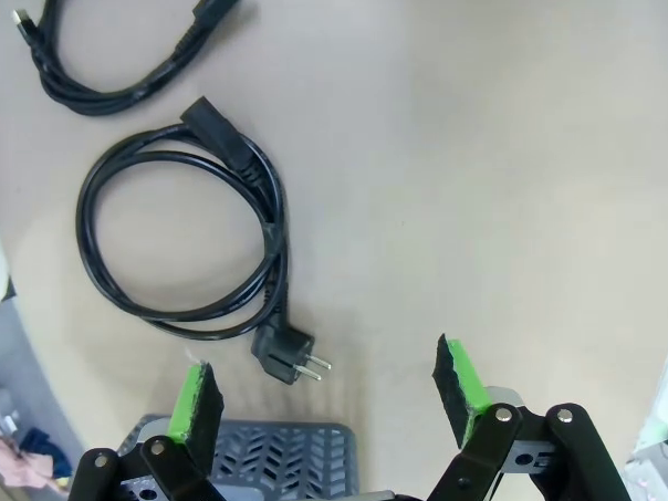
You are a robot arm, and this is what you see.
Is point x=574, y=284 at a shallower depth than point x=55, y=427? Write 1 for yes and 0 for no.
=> 1
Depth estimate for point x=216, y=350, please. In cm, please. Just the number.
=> 28.8
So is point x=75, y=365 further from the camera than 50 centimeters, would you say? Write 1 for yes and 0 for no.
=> 0
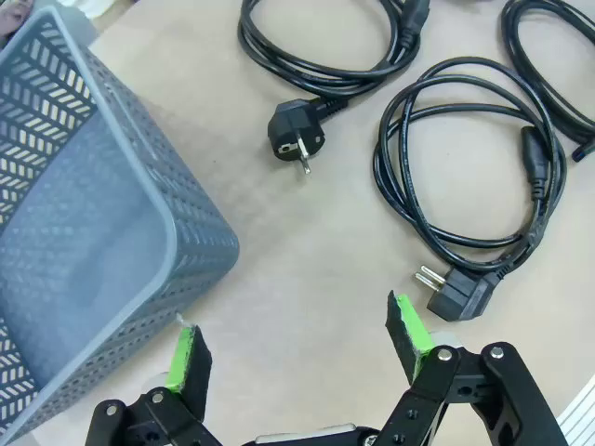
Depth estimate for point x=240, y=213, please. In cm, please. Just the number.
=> 24.7
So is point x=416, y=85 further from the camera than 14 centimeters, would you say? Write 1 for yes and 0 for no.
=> 1
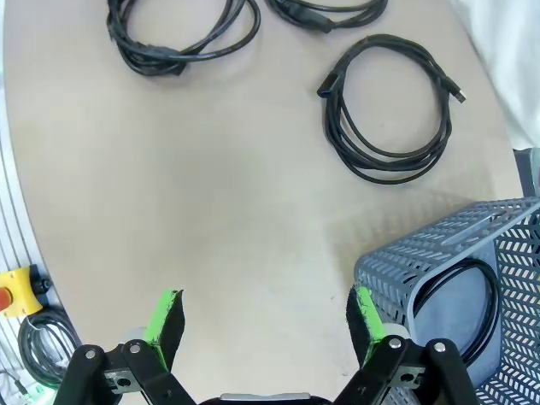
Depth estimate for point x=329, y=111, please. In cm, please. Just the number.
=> 29.1
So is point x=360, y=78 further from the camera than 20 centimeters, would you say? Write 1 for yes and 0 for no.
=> 1
